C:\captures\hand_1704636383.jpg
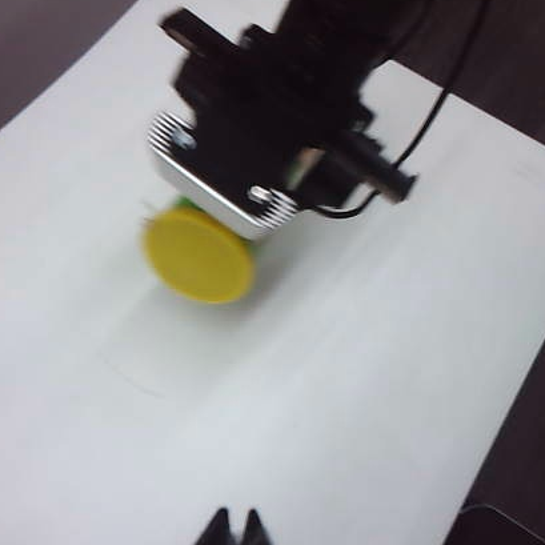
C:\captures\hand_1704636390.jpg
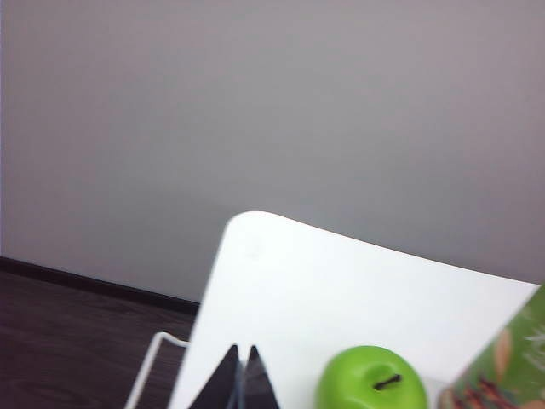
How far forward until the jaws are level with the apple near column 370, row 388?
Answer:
110 millimetres
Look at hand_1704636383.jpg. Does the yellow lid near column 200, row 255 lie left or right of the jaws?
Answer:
left
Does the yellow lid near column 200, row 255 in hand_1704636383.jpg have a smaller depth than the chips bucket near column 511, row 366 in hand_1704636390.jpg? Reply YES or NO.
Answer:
NO
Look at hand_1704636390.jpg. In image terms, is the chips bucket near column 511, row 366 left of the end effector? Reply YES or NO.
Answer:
NO
